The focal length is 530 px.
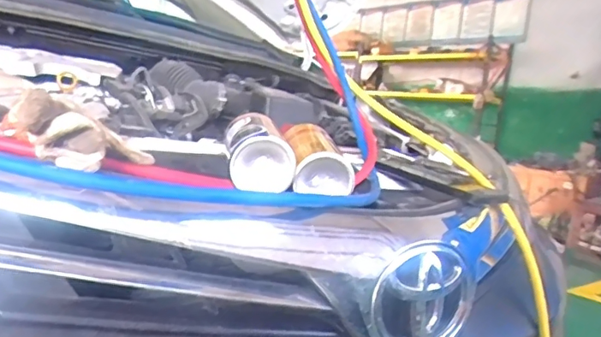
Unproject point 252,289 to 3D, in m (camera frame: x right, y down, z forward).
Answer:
(-0.036, 0.091, 0.399)

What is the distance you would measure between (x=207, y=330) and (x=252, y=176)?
137 mm

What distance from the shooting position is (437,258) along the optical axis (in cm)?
47.0

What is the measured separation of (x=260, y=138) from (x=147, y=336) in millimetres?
179

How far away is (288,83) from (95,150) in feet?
3.524

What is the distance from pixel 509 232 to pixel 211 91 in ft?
2.227

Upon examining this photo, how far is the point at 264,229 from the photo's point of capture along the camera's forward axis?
17.63 inches

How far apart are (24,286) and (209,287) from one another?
120 millimetres

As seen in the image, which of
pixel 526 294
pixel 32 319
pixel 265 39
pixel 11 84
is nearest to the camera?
pixel 32 319

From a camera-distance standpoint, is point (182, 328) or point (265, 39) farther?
point (265, 39)

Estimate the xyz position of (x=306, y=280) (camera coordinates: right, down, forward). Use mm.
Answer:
(5, 87, 413)

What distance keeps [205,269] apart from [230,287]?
23mm

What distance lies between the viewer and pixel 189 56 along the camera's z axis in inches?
48.04

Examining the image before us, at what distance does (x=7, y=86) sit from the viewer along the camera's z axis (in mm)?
726

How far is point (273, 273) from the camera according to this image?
0.405 m

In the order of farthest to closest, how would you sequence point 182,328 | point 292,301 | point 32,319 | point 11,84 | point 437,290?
point 11,84 > point 437,290 > point 292,301 > point 182,328 > point 32,319

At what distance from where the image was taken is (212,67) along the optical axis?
1.275m

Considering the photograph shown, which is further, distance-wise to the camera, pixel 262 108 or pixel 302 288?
pixel 262 108

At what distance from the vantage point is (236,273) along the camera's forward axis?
39.4 cm

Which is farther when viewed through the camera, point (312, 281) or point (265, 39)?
point (265, 39)

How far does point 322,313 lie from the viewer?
418 mm

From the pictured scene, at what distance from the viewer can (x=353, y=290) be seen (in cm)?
41.4

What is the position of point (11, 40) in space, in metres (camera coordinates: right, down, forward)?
(-0.559, -0.248, 1.028)
